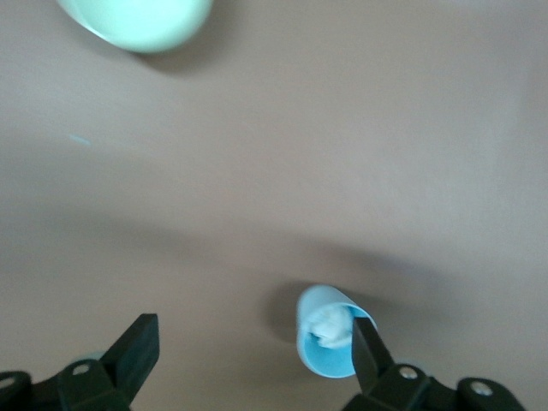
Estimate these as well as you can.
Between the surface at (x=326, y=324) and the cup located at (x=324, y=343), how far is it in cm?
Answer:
2.3 cm.
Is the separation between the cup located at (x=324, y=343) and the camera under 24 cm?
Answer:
No.
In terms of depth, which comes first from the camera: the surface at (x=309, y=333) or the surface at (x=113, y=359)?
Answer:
The surface at (x=113, y=359).
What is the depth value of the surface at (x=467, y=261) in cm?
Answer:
40.3 cm.
